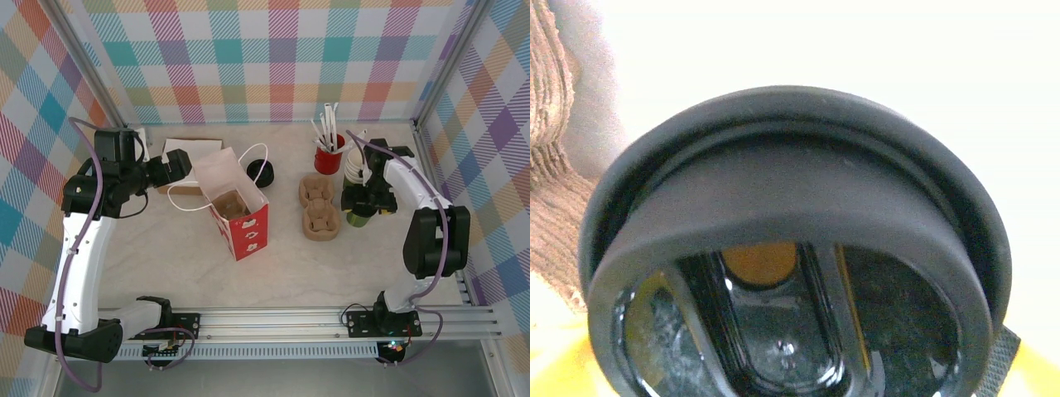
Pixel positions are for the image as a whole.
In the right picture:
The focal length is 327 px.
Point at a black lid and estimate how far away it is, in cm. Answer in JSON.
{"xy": [795, 240], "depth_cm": 4.9}
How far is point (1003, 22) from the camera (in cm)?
13.6
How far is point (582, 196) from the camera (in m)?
0.13
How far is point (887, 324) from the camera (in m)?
0.07
